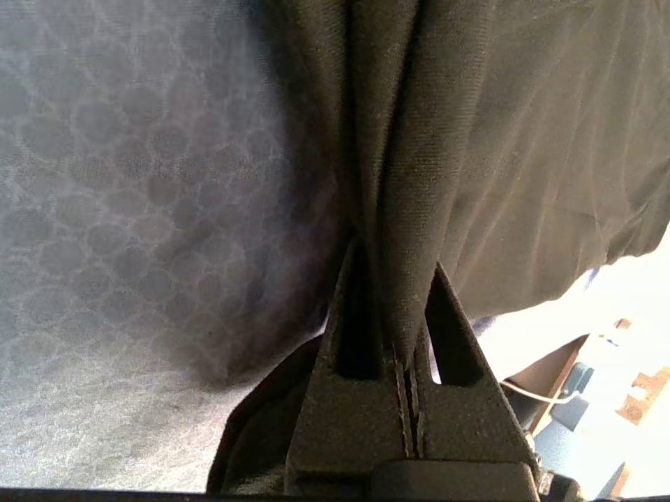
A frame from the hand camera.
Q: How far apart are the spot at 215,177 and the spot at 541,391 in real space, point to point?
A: 154.9 centimetres
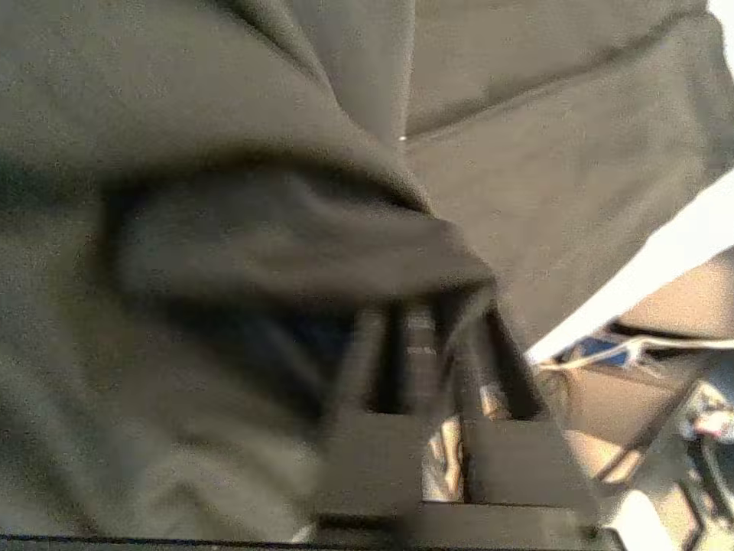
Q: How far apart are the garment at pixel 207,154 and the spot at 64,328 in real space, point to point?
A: 6.0 centimetres
